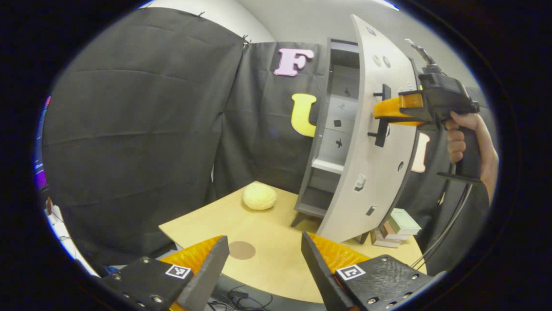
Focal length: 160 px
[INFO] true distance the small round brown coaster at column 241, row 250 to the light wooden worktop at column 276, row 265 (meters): 0.138
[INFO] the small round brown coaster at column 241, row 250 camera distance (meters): 0.438
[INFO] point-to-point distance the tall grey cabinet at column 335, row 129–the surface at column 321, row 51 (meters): 0.724
